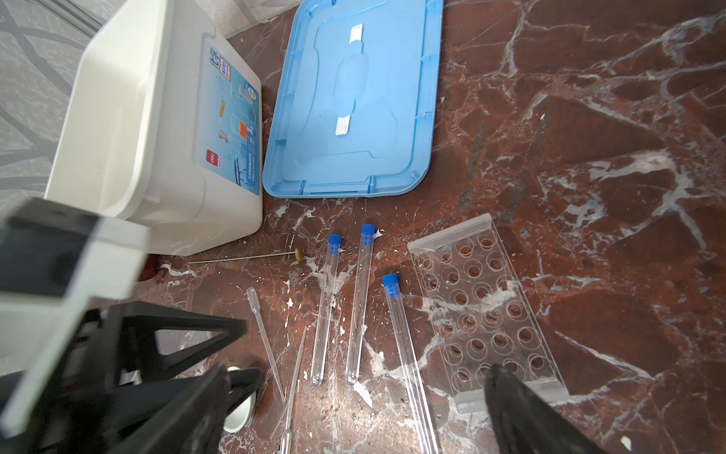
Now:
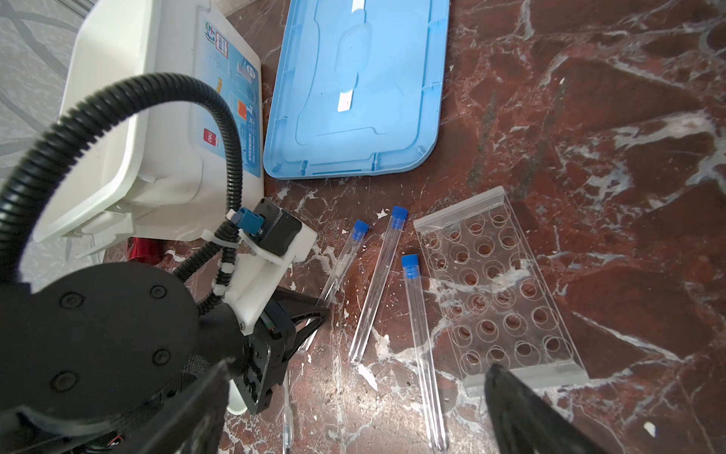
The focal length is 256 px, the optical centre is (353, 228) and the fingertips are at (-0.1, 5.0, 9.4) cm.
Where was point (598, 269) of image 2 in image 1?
[577, 291]
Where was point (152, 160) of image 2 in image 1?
[158, 181]
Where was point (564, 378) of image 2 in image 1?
[548, 395]
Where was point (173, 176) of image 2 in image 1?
[176, 195]
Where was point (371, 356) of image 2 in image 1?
[366, 373]
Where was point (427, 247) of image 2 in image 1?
[420, 267]
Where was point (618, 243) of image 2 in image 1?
[595, 268]
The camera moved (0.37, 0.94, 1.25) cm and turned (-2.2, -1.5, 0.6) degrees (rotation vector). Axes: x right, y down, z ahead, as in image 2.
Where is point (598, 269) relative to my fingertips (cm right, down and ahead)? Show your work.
Match in image 1: (577, 291)
Lens distortion: small, but non-square pixels can throw off triangulation
Estimated depth ≈ 19.2 cm
Right of the camera ≈ 18.4 cm
Down from the camera ≈ 2.8 cm
From the fingertips = (right, down, depth) − fingertips = (18.4, 2.8, 19.2) − (-0.1, 5.0, 9.4) = (18.5, -2.2, 9.8) cm
Between the fingers? no
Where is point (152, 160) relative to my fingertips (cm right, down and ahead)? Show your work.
Match in image 1: (158, 181)
Lens distortion: small, but non-square pixels can throw off triangulation
Estimated depth ≈ 23.4 cm
Right of the camera ≈ -18.4 cm
Down from the camera ≈ -5.8 cm
From the fingertips = (right, down, depth) − fingertips = (-18.4, -5.8, 23.4) − (-0.1, 5.0, 9.4) = (-18.3, -10.8, 14.0) cm
Between the fingers? no
